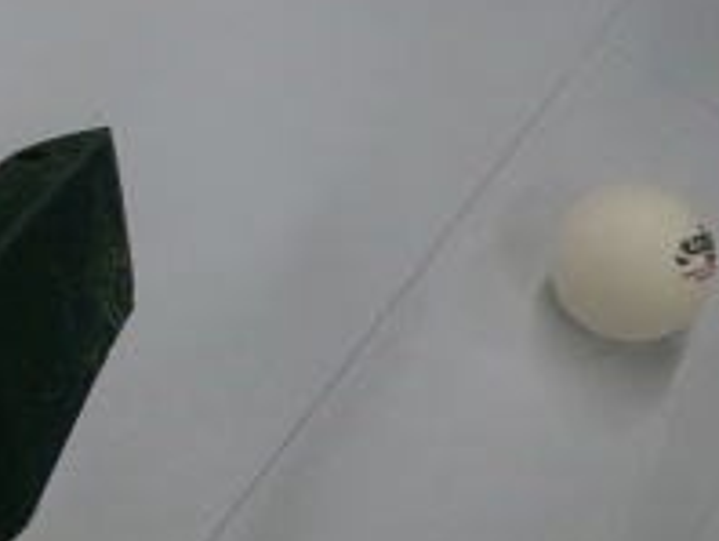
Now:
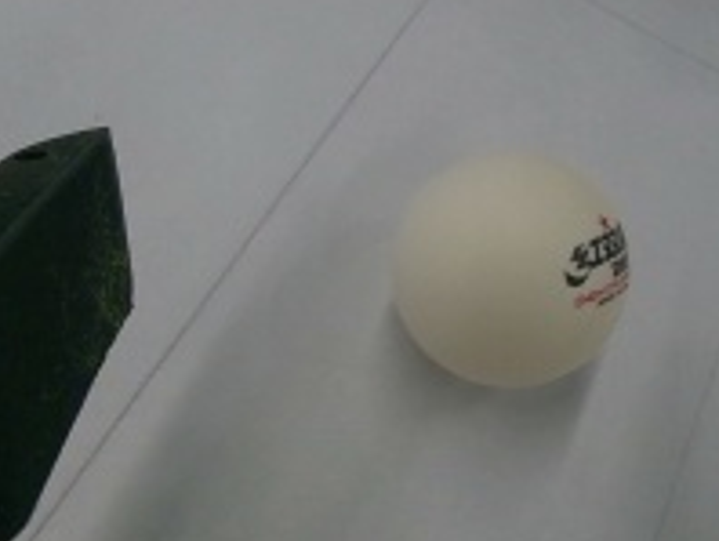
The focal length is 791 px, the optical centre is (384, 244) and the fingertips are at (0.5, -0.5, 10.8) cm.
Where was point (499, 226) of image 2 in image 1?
[630, 223]
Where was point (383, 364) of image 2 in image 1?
[536, 325]
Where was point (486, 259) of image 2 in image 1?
[621, 244]
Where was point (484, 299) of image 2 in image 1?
[618, 270]
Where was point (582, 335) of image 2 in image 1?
[685, 302]
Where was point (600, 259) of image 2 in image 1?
[698, 250]
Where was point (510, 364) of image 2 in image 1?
[630, 321]
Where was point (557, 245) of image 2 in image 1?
[669, 237]
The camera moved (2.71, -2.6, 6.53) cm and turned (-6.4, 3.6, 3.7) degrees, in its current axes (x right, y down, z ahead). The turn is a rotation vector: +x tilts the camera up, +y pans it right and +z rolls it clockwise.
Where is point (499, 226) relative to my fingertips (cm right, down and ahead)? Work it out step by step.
In image 1: (630, 223)
Lens distortion: small
Corrected for the turn = (630, 223) rotated by (6.4, -3.6, -3.7) degrees = (574, 121)
Parallax in y = 121 - 226 = -105 px
Pixels from centre = 121 - 244 = -123 px
Depth = (focal length × move down - pixels from centre × move ahead) / parallax = (791 × (-2.6) - (-123) × 6.53) / (-105) = (-2056.6 - (-803.19)) / (-105) = -1253.41 / (-105) = 11.9 cm
Right of the camera = (x - centre x) × depth / focal length = (499 - 384) × 11.9 / 791 = 1.7 cm
Down from the camera = (y - centre y) × depth / focal length = (226 - 244) × 11.9 / 791 = -0.3 cm
From the fingertips = (right, down, depth) - fingertips = (1.7, -0.3, 11.9) - (0.5, -0.5, 10.8) = (1.2, 0.2, 1.1) cm
Between the fingers? maybe
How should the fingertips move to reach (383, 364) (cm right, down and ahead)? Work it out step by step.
In image 1: (536, 325)
Lens distortion: small
Corrected for the turn = (536, 325) rotated by (6.4, -3.6, -3.7) degrees = (486, 228)
Parallax in y = 228 - 364 = -136 px
Pixels from centre = 228 - 244 = -16 px
Depth = (focal length × move down - pixels from centre × move ahead) / parallax = (791 × (-2.6) - (-16) × 6.53) / (-136) = (-2056.6 - (-104.48)) / (-136) = -1952.12 / (-136) = 14.4 cm
Right of the camera = (x - centre x) × depth / focal length = (383 - 384) × 14.4 / 791 = 0.0 cm
Down from the camera = (y - centre y) × depth / focal length = (364 - 244) × 14.4 / 791 = 2.2 cm
From the fingertips = (right, down, depth) - fingertips = (0.0, 2.2, 14.4) - (0.5, -0.5, 10.8) = (-0.5, 2.7, 3.6) cm
Between the fingers? no
